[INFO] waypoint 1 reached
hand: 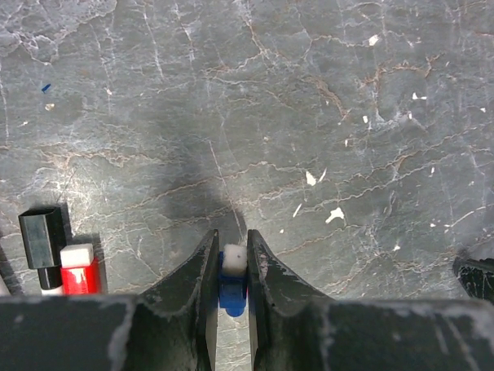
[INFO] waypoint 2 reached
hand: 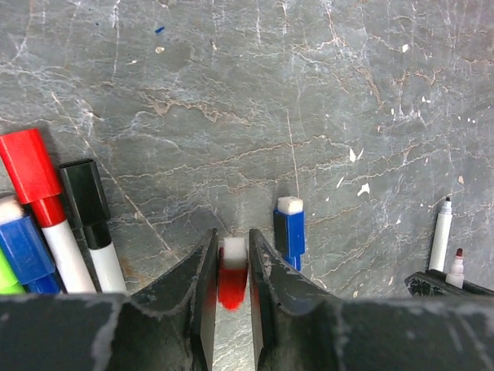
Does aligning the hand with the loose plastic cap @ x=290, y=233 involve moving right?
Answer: Yes
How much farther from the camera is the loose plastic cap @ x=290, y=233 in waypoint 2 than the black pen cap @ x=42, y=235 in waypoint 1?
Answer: 1.4 inches
